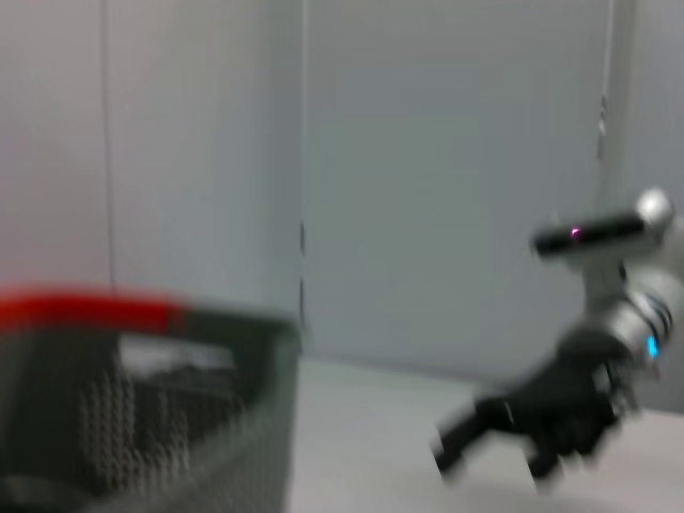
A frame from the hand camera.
I'm trying to tell which is farther from the camera, point (158, 308) or point (490, 98). point (490, 98)
I'm trying to tell which is farther from the camera, point (646, 324) or point (254, 279). point (254, 279)
Estimate the distance between the camera and point (402, 184). Use meters. Just the number. 0.903
